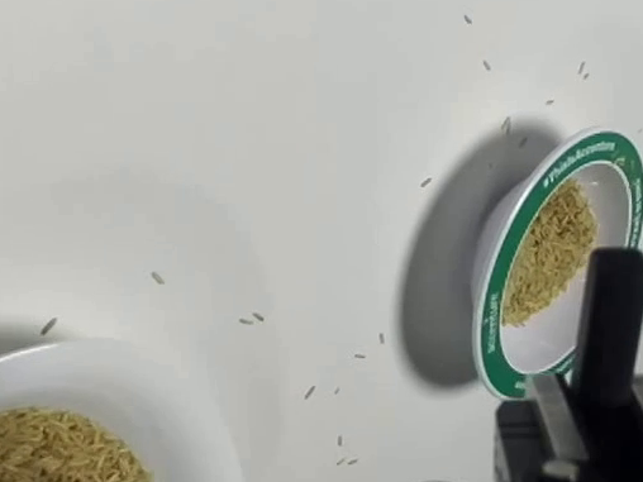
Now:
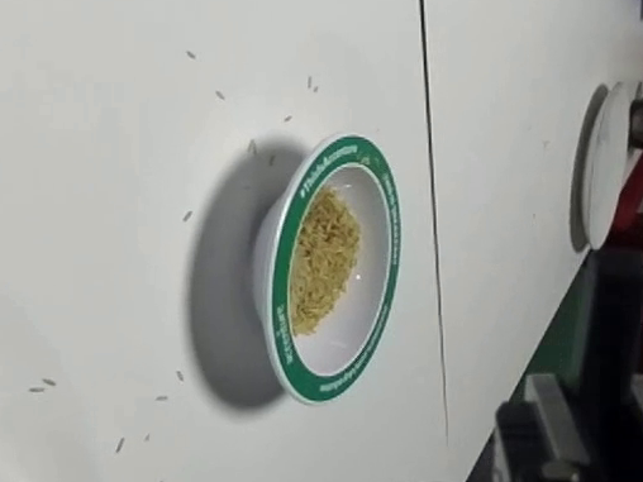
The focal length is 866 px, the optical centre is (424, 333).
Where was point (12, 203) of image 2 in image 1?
[262, 138]
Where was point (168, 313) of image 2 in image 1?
[384, 275]
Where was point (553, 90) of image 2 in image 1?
out of view
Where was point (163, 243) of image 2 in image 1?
[396, 205]
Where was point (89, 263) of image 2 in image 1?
[320, 211]
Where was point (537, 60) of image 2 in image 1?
out of view
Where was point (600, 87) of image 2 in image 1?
out of view
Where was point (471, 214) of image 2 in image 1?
out of view
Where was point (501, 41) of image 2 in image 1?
out of view
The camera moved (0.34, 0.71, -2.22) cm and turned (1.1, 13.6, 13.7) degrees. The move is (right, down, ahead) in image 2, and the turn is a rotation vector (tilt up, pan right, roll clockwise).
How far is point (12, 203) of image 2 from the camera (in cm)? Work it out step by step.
Match in image 1: (262, 138)
Lens distortion: small
Corrected for the turn = (262, 138) rotated by (-1.1, -13.6, -13.7) degrees = (-7, 213)
Shift in x = -7 - 12 = -19 px
Pixels from centre = -7 - 424 = -431 px
Depth = (focal length * move right - pixels from centre * move ahead) / shift = (866 * 0.34 - (-431) * (-2.22)) / (-19) = (294.44 - 956.82) / (-19) = -662.38 / (-19) = 34.9 cm
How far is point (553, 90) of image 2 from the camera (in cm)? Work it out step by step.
Match in image 1: out of view, so can't triangulate
Estimated depth ≈ 106.2 cm
